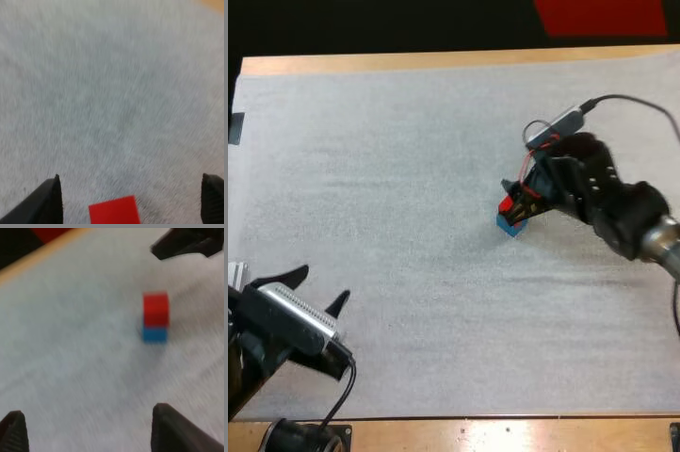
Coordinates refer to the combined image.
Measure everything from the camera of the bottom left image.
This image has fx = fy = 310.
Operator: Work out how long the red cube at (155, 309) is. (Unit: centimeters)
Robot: about 5.8cm
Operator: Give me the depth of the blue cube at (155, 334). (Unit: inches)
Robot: about 20.4in
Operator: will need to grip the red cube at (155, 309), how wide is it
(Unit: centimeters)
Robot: about 3.8cm
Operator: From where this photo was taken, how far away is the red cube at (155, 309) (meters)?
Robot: about 0.488m
